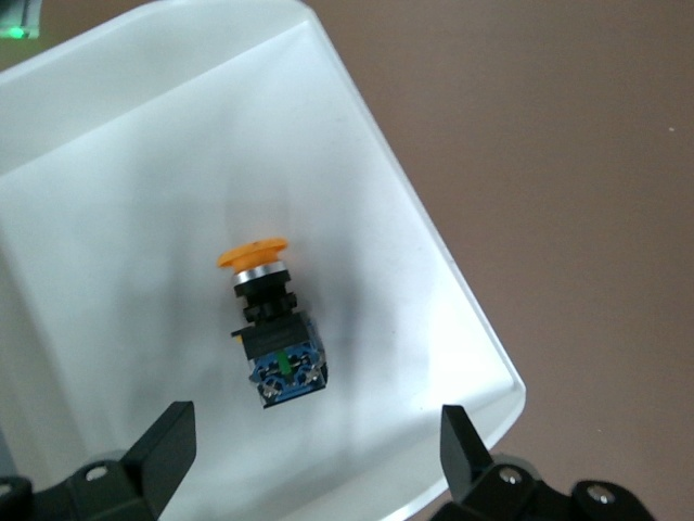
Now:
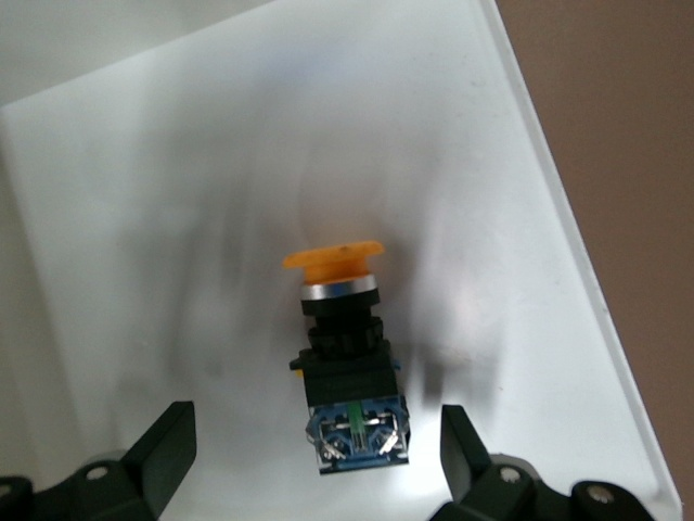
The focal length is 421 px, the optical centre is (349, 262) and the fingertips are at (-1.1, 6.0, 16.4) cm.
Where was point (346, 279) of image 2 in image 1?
[261, 265]
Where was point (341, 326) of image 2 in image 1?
[262, 298]
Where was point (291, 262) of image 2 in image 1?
[220, 259]
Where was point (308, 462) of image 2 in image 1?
[255, 402]
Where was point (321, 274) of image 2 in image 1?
[243, 264]
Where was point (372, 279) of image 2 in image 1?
[281, 263]
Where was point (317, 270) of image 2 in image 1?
[240, 262]
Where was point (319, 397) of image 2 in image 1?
[255, 351]
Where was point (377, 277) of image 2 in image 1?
[287, 262]
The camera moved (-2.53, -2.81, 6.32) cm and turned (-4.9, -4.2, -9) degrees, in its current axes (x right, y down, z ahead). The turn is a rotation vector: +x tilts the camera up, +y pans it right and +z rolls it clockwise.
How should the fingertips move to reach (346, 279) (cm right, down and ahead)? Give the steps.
Same point in image 1: (261, 265)
Lens distortion: small
Corrected for the turn = (261, 265) rotated by (4.9, 4.2, 9) degrees = (296, 218)
Disparity in y = 218 − 279 = -61 px
Pixels from centre = 218 − 262 = -44 px
Depth = (focal length × move down − pixels from centre × move ahead) / disparity = (421 × (-2.81) − (-44) × 6.32) / (-61) = (-1183.01 − (-278.08)) / (-61) = -904.93 / (-61) = 14.8 cm
Right of the camera = (x − centre x) × depth / focal length = (346 − 349) × 14.8 / 421 = -0.1 cm
Down from the camera = (y − centre y) × depth / focal length = (279 − 262) × 14.8 / 421 = 0.6 cm
Offset = (right, down, depth) − fingertips = (-0.1, 0.6, 14.8) − (-1.1, 6.0, 16.4) = (1.0, -5.4, -1.6) cm
Between the fingers? no
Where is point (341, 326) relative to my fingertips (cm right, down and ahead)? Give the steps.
Same point in image 1: (262, 298)
Lens distortion: small
Corrected for the turn = (262, 298) rotated by (4.9, 4.2, 9) degrees = (292, 250)
Disparity in y = 250 − 326 = -76 px
Pixels from centre = 250 − 262 = -12 px
Depth = (focal length × move down − pixels from centre × move ahead) / disparity = (421 × (-2.81) − (-12) × 6.32) / (-76) = (-1183.01 − (-75.84)) / (-76) = -1107.17 / (-76) = 14.6 cm
Right of the camera = (x − centre x) × depth / focal length = (341 − 349) × 14.6 / 421 = -0.3 cm
Down from the camera = (y − centre y) × depth / focal length = (326 − 262) × 14.6 / 421 = 2.2 cm
Offset = (right, down, depth) − fingertips = (-0.3, 2.2, 14.6) − (-1.1, 6.0, 16.4) = (0.8, -3.8, -1.8) cm
Between the fingers? no
